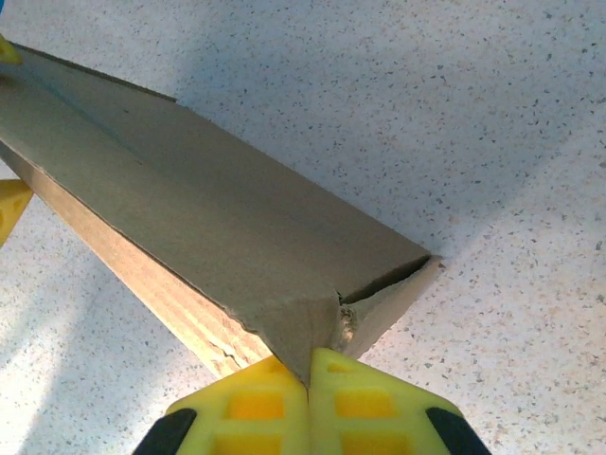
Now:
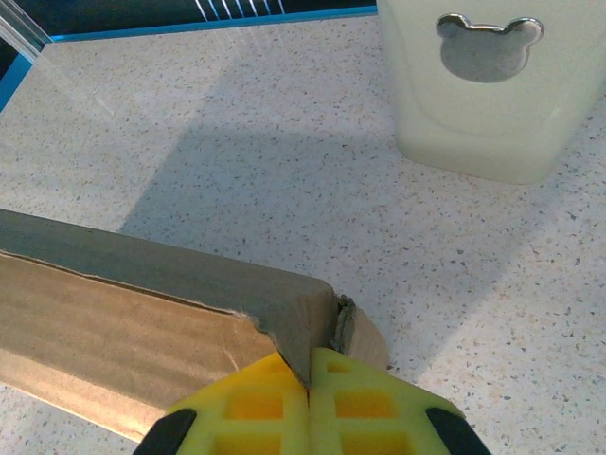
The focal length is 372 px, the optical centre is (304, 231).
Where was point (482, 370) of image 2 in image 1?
[457, 163]
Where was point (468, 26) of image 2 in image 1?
out of view
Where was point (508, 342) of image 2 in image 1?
[481, 137]
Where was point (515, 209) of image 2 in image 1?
[493, 18]
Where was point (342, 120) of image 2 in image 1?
out of view
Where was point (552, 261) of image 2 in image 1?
[525, 61]
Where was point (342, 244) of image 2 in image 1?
[332, 78]
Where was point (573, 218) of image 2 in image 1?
[549, 17]
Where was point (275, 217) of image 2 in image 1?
[270, 65]
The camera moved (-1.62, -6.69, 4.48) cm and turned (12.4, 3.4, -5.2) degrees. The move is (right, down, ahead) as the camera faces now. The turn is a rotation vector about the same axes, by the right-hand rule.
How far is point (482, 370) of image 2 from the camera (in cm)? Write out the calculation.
In image 1: (457, 163)
Lens distortion: small
Corrected for the turn = (457, 163) rotated by (-12.4, -3.4, 5.2) degrees = (432, 257)
Parallax in y = 257 − 370 = -113 px
Pixels from centre = 257 − 231 = 26 px
Depth = (focal length × move down − pixels from centre × move ahead) / parallax = (372 × (-6.69) − 26 × 4.48) / (-113) = (-2488.68 − 116.48) / (-113) = -2605.16 / (-113) = 23.1 cm
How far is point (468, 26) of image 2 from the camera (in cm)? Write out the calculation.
In image 1: out of view, so can't triangulate
Depth by eye ≈ 17.4 cm
